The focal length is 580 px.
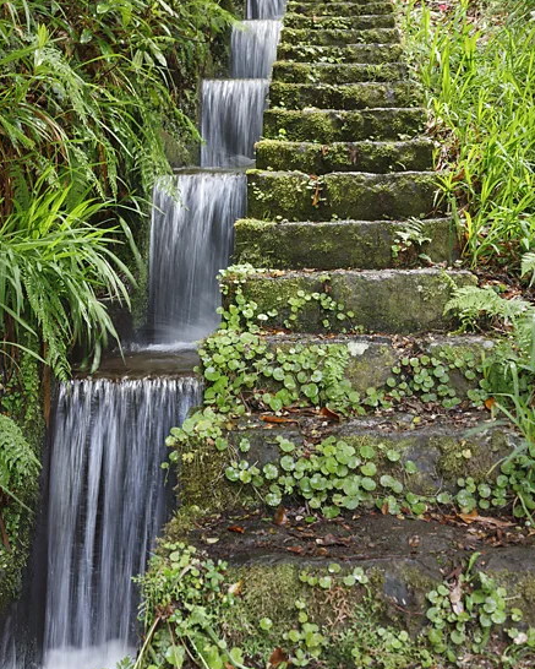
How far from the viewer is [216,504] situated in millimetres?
2306

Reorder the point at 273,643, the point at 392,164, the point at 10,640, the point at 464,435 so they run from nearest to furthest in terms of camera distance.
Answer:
1. the point at 273,643
2. the point at 464,435
3. the point at 10,640
4. the point at 392,164

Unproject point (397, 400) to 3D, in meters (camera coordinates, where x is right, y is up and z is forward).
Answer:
(0.58, -0.29, 2.62)

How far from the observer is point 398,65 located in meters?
4.55

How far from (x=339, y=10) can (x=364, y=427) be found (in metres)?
4.66

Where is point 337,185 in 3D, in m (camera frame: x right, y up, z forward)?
(0.42, 0.90, 3.51)

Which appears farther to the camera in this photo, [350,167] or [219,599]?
[350,167]

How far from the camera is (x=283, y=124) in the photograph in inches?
160

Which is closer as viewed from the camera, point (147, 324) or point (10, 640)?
point (10, 640)

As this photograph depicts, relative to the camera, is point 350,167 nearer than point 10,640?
No

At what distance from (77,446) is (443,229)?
7.73ft

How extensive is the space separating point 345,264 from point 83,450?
175 cm

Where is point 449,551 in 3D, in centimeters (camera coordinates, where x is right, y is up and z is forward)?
(63, -75, 202)

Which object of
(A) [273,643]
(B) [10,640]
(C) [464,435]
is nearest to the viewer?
(A) [273,643]

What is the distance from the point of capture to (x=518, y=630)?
1892mm

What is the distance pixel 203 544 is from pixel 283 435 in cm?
53

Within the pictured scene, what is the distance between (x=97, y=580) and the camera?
3.06 metres

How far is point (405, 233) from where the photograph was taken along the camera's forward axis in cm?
324

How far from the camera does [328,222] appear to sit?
341 centimetres

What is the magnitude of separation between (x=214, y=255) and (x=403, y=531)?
8.94ft

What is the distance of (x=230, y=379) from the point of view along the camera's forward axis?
8.64ft

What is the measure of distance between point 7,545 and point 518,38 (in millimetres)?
4964

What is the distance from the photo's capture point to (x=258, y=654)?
188cm
